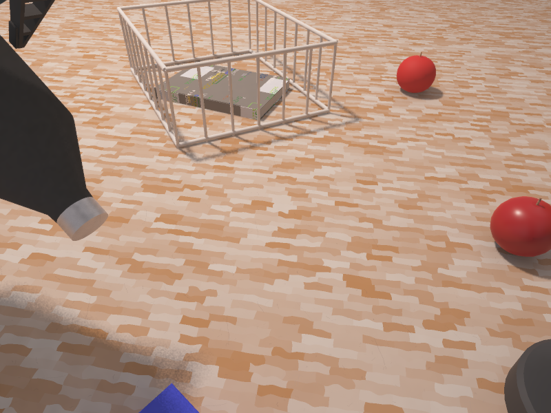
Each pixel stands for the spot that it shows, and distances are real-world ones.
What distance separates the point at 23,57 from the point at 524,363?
115.1 cm

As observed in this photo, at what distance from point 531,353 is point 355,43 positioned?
0.931 metres

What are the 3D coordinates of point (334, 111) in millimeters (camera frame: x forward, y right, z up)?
(770, 114, 184)

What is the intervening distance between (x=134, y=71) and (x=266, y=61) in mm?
302

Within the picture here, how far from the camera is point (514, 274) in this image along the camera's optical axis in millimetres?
462

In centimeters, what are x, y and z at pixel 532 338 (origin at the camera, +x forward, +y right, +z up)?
(39.8, 25.8, -13.2)

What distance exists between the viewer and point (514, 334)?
400 mm

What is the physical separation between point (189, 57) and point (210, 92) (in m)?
0.266

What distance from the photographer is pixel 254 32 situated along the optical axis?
45.16 inches

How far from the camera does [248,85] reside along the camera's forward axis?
0.809 m

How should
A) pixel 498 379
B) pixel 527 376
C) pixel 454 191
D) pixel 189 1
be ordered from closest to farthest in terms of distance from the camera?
pixel 527 376 → pixel 498 379 → pixel 454 191 → pixel 189 1

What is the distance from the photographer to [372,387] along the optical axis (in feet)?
1.173

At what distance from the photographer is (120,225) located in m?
0.515

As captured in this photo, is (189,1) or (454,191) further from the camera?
(189,1)

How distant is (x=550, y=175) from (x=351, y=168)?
30.8cm

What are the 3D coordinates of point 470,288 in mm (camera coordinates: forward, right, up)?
(445, 219, -92)

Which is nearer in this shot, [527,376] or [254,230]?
[527,376]

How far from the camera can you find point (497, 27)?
121.3 centimetres

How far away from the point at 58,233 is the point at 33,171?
0.270m

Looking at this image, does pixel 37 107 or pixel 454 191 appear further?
pixel 454 191

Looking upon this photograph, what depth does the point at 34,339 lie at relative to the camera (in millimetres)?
389

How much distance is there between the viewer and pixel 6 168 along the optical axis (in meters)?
0.258

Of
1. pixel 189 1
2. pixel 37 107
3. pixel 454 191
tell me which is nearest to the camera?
pixel 37 107
